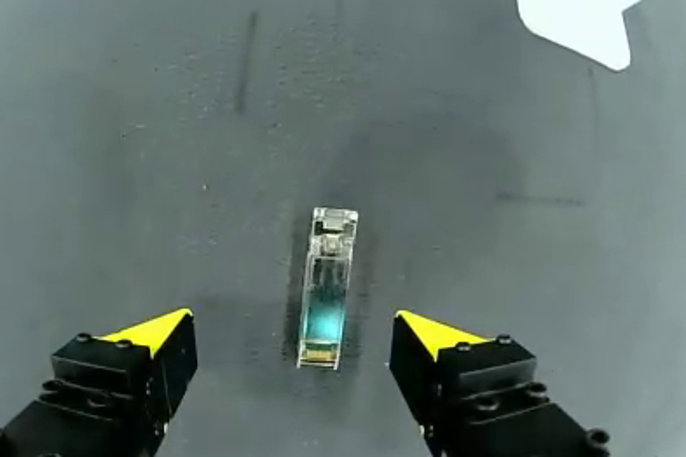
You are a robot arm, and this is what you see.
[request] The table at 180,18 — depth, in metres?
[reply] Its depth is about 0.130 m.
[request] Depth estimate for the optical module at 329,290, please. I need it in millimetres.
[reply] About 117 mm.
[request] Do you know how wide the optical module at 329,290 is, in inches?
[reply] About 0.6 in across.
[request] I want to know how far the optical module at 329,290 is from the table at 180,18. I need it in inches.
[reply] Straight line: 4.6 in.
